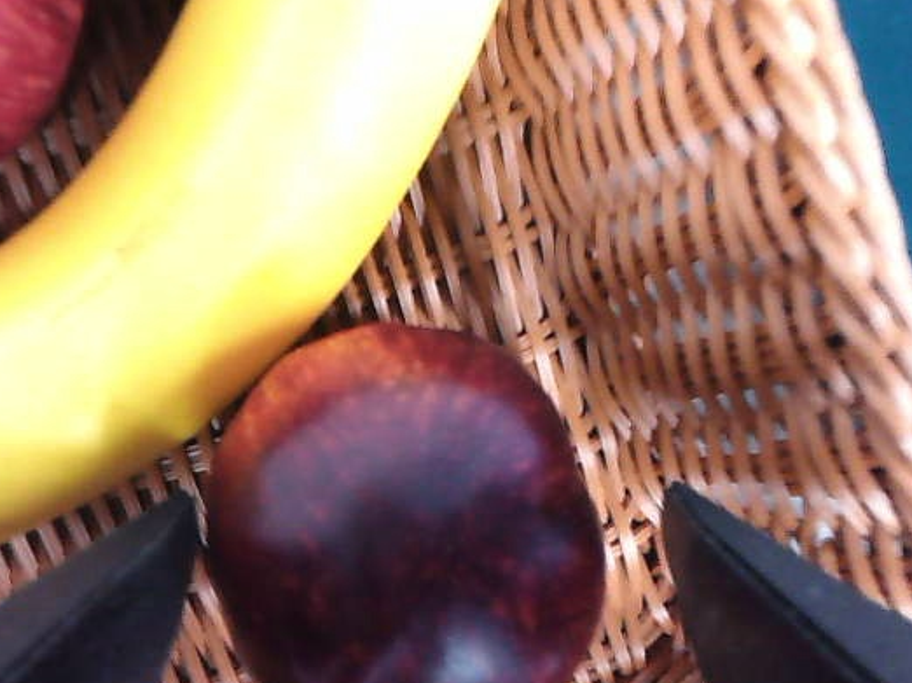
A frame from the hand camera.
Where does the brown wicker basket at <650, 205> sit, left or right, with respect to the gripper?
right
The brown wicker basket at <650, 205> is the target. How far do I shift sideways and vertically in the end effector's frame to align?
right 1.4 inches and up 1.6 inches
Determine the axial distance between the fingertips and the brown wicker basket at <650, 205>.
approximately 1.2 inches
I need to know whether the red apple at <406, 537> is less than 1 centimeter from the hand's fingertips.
no
